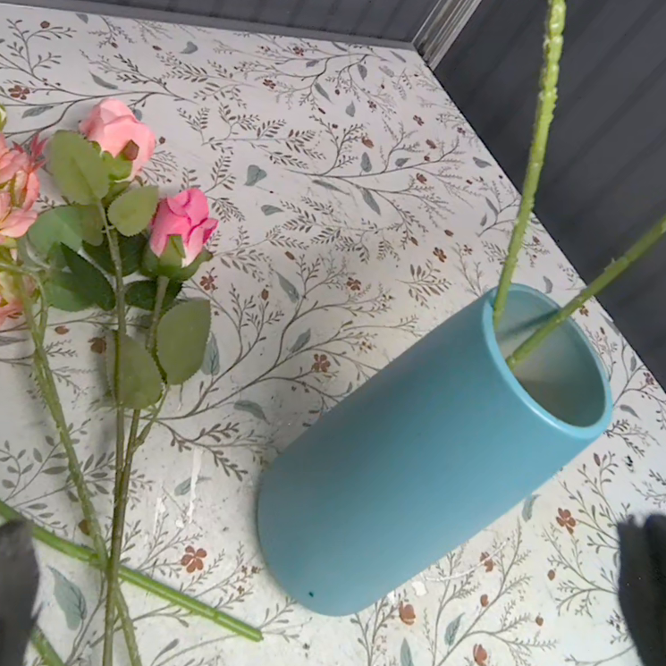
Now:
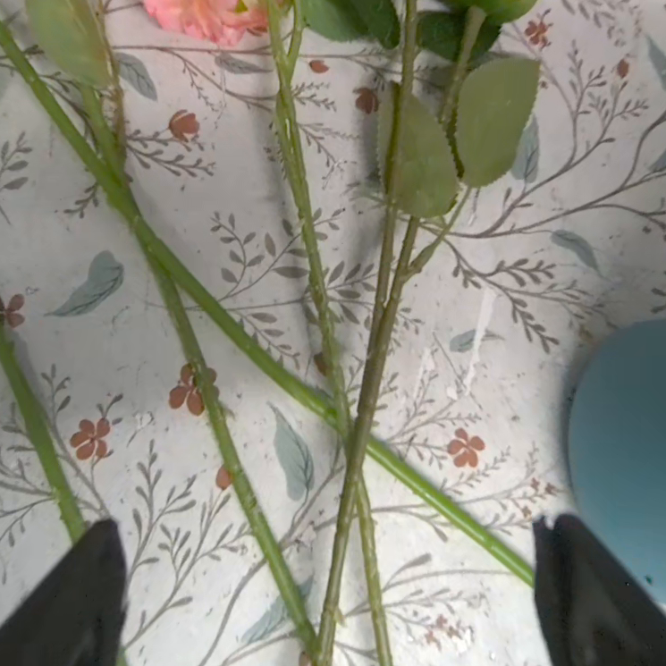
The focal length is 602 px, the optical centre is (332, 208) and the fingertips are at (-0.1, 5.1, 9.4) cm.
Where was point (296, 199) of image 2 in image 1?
[54, 420]
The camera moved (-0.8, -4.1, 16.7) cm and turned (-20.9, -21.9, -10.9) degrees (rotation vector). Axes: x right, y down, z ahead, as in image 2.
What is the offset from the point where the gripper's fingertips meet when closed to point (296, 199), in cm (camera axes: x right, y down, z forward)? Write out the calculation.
Match in image 1: (54, 420)
Lens distortion: small, but non-square pixels can throw off triangulation
Depth ≈ 22.0 cm
Right of the camera = (x - centre x) · depth / focal length = (296 - 332) · 22.0 / 602 = -1.3 cm
Down from the camera = (y - centre y) · depth / focal length = (199 - 208) · 22.0 / 602 = -0.3 cm
Offset = (right, down, depth) - fingertips = (-1.3, -0.3, 22.0) - (-0.1, 5.1, 9.4) = (-1.2, -5.4, 12.6) cm
Between the fingers? no
